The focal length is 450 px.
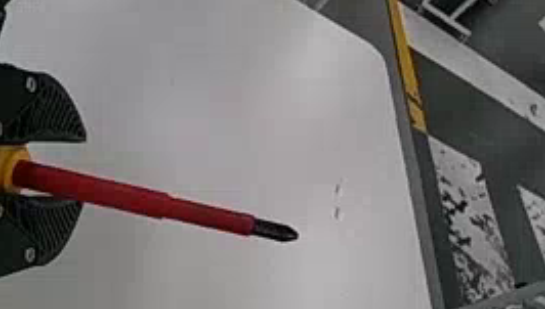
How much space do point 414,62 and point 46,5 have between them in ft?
9.04

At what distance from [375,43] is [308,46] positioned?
220.3 cm

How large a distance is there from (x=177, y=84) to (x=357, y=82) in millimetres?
352

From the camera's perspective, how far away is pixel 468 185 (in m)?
2.41

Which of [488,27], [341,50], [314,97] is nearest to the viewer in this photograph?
[314,97]

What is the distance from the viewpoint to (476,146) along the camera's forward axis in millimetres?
2740

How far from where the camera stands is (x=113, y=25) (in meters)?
0.52

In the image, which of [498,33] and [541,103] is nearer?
[541,103]

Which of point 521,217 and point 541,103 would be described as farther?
point 541,103

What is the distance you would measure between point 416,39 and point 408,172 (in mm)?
1402

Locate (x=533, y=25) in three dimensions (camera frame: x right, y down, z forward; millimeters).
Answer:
(2888, -1438, 5313)

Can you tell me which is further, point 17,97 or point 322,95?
point 322,95

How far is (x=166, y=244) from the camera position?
15.75 inches

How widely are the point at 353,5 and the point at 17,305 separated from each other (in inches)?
116.43

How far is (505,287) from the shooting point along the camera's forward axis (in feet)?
6.82

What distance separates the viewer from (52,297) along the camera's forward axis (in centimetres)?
31.9

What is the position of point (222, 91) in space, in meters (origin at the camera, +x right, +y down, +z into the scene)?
(-0.065, -0.080, 0.562)

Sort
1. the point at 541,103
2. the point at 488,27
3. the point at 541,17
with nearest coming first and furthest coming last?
1. the point at 541,103
2. the point at 488,27
3. the point at 541,17

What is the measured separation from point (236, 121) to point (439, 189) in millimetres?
1909

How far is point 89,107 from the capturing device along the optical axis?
434 mm

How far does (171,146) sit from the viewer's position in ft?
1.53

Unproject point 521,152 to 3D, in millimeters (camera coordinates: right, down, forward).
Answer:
(1596, -11, 3055)

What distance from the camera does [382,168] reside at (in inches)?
26.18
